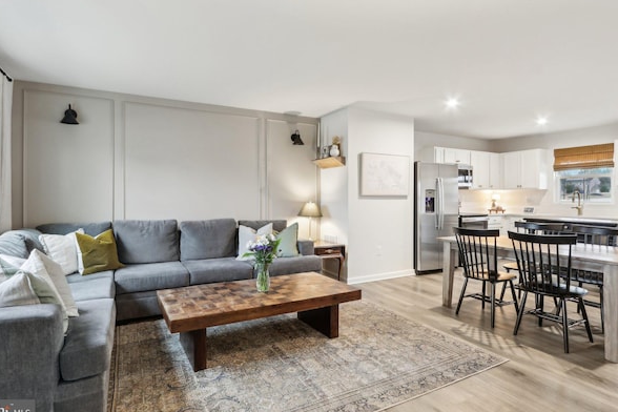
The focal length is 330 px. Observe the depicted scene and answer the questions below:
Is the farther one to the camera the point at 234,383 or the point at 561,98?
the point at 561,98

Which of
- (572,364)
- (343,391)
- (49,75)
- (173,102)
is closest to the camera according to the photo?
(343,391)

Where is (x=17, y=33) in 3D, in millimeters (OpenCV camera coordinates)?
(-2298, -1362, 2532)

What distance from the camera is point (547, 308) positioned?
3.81m

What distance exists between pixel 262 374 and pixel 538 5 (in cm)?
311

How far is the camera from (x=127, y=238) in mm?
3802

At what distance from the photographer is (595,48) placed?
2909mm

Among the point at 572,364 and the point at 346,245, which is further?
the point at 346,245

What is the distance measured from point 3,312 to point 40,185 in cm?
285

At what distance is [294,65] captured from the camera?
3242 millimetres

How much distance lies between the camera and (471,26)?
8.29 ft

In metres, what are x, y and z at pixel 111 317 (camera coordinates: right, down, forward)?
(-1.38, 0.78, 2.32)

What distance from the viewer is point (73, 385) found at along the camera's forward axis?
164cm

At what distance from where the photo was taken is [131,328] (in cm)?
312

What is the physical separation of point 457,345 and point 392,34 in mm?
2565

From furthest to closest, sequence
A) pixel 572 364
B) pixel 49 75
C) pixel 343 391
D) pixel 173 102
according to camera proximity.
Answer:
1. pixel 173 102
2. pixel 49 75
3. pixel 572 364
4. pixel 343 391

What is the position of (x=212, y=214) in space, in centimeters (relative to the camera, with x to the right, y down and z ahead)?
(-135, 12, 464)

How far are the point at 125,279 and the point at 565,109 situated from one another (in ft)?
20.3

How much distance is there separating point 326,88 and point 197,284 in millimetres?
2659

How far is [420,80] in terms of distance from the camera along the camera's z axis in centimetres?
367

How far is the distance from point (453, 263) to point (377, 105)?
2.33 meters

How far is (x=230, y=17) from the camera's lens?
2.35 metres

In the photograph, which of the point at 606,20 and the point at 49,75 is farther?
the point at 49,75
